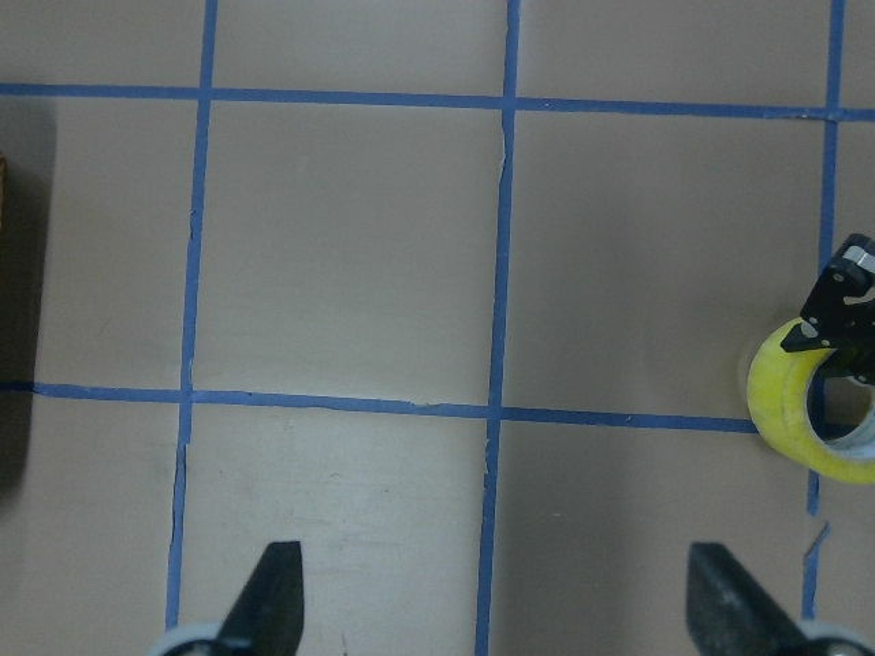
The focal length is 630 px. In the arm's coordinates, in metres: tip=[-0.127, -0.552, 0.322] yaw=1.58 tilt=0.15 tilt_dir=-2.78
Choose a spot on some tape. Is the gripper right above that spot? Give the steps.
Tape: pixel (779, 379)
Where the gripper would land: (479, 419)
Offset right in the image ~ 0.197 m
Offset up in the image ~ 0.031 m
Image right, in the arm's axes = (cos(yaw), sin(yaw)) = (cos(1.58), sin(1.58)) = (-0.009, 1.000)
Image up, in the arm's axes = (-sin(yaw), cos(yaw)) = (-1.000, -0.009)
Move = offset right * image right + offset up * image up = 0.197 * (-0.009, 1.000) + 0.031 * (-1.000, -0.009) = (-0.033, 0.197) m
New position = tip + move = (-0.127, -0.552) + (-0.033, 0.197) = (-0.160, -0.355) m
Length of the move = sqrt((-0.033)**2 + 0.197**2) = 0.200 m
Lined up (within 0.02 m)? 0.200 >= 0.02, so no
